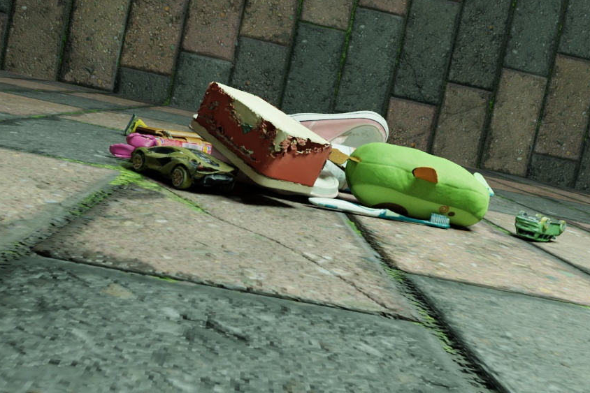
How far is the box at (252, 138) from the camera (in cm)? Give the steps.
Opposite edges: (200, 103), (318, 178)
True size ~ 16.1 cm
Size in the image = sqrt((318 - 200)**2 + (178 - 103)**2) = 140 px
Focal length ~ 640 px
Depth = focal length * true size / size in the image = 640 * 16.1 / 140 = 73.6 cm
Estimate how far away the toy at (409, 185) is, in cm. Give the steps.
Opposite edges: (345, 166), (489, 200)
True size ~ 19.6 cm
Size in the image = sqrt((489 - 345)**2 + (200 - 166)**2) = 148 px
Depth = focal length * true size / size in the image = 640 * 19.6 / 148 = 84.8 cm
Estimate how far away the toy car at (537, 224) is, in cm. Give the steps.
Opposite edges: (515, 217), (565, 230)
True size ~ 7.1 cm
Size in the image = sqrt((565 - 515)**2 + (230 - 217)**2) = 52 px
Depth = focal length * true size / size in the image = 640 * 7.1 / 52 = 87.4 cm
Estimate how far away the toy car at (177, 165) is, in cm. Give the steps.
Opposite edges: (129, 159), (236, 179)
True size ~ 12.4 cm
Size in the image = sqrt((236 - 129)**2 + (179 - 159)**2) = 109 px
Depth = focal length * true size / size in the image = 640 * 12.4 / 109 = 72.8 cm
